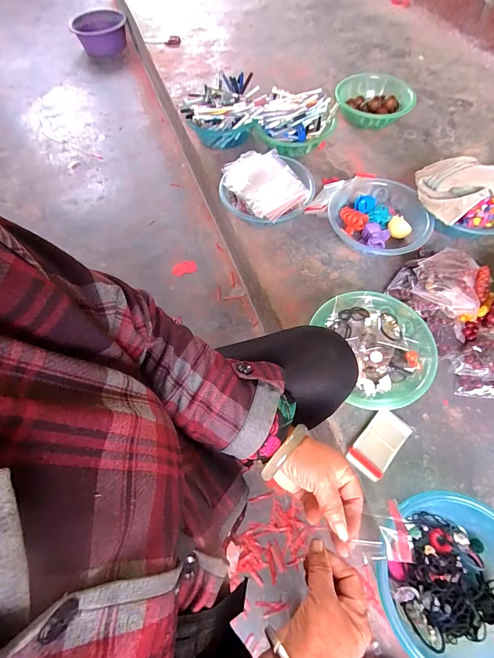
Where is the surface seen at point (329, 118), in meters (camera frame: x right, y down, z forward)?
(0.232, -0.593, 0.900)

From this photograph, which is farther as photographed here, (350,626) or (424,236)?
(424,236)

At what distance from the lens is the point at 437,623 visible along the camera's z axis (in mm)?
457

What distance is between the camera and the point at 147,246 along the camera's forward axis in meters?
1.102

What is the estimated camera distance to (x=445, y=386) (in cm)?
63.4

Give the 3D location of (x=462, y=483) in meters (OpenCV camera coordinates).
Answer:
(0.379, 0.273, 0.562)

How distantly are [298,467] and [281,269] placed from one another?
0.537 metres

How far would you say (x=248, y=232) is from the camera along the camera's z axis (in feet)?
2.753

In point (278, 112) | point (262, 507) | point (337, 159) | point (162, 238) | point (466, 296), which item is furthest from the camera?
point (162, 238)

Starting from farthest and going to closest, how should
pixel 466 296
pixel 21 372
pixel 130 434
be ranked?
pixel 466 296, pixel 130 434, pixel 21 372

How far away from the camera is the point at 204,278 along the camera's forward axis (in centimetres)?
102.4

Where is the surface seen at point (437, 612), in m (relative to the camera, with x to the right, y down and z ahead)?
(0.276, 0.411, 0.462)

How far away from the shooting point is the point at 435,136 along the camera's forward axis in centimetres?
97.5

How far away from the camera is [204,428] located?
354mm

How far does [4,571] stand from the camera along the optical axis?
0.412 feet

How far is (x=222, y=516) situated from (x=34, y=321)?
0.934 feet

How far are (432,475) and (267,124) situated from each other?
0.944 m

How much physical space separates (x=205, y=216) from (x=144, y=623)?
3.728 ft

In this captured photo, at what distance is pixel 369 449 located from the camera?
22.99 inches

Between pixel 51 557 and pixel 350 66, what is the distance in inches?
60.20

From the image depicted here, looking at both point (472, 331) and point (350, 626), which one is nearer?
point (350, 626)

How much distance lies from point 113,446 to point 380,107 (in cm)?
117.2

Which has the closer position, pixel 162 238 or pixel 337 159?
pixel 337 159
